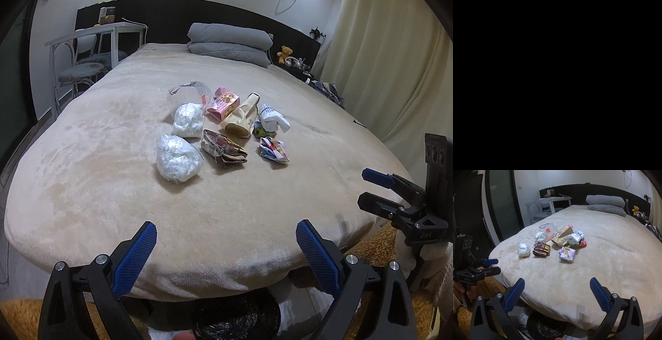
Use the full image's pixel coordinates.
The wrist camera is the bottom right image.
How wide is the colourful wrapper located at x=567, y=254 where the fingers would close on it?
5.1cm

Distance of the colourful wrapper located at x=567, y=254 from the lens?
24.7cm

